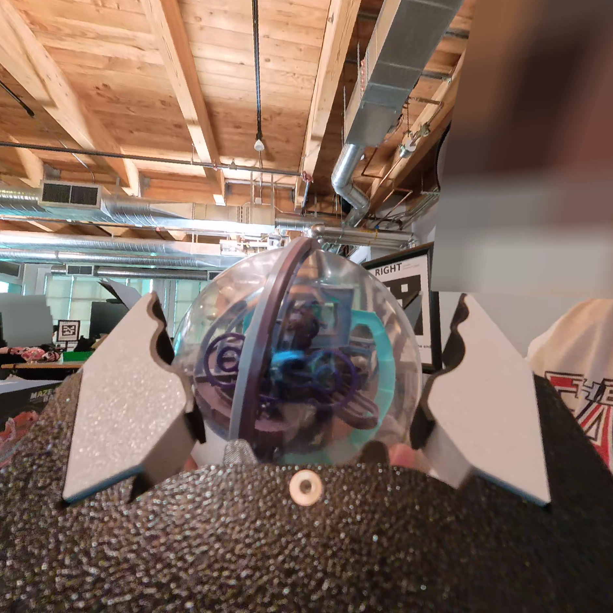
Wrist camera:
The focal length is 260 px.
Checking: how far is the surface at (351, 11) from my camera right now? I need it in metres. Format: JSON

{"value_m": 1.71}

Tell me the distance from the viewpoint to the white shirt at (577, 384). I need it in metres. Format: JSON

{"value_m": 0.27}

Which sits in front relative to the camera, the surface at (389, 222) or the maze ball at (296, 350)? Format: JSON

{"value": "maze ball at (296, 350)"}

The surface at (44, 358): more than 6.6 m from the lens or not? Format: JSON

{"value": false}

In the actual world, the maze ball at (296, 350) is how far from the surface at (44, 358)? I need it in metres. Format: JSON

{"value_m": 4.46}

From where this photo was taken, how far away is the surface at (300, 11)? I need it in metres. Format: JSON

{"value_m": 2.02}

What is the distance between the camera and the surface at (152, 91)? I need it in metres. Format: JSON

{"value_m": 2.70}

